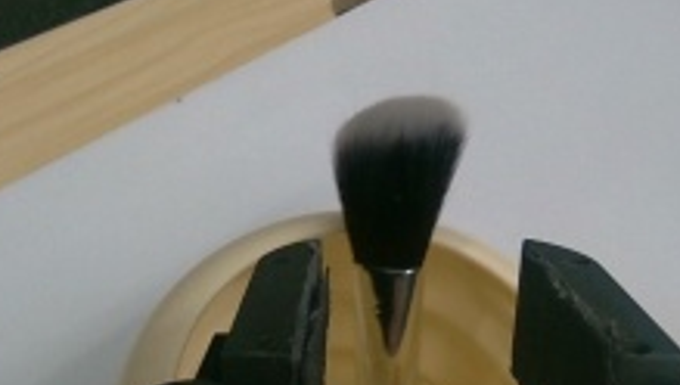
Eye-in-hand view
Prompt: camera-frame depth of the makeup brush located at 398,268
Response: 13.6 centimetres

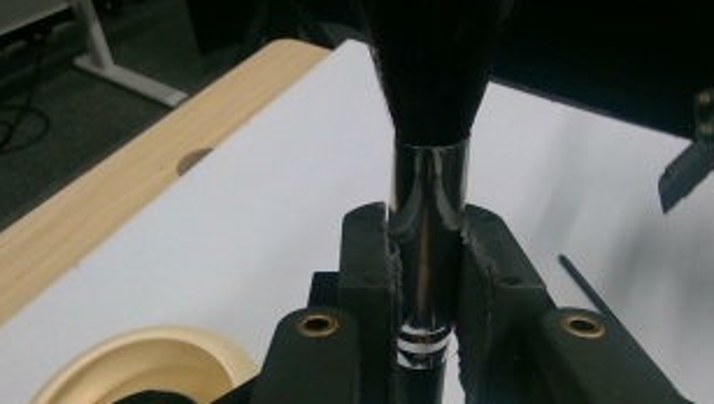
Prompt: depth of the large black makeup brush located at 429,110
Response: 7.9 centimetres

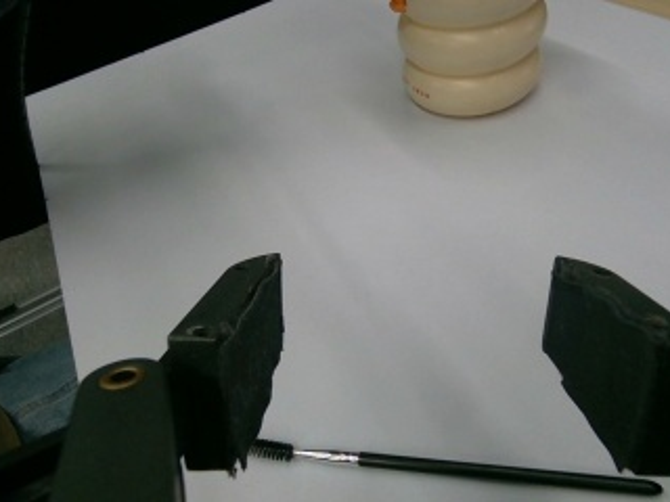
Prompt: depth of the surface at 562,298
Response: 9.2 centimetres

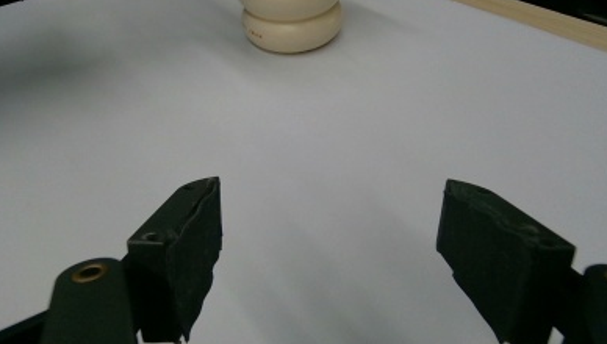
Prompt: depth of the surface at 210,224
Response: 8.9 centimetres

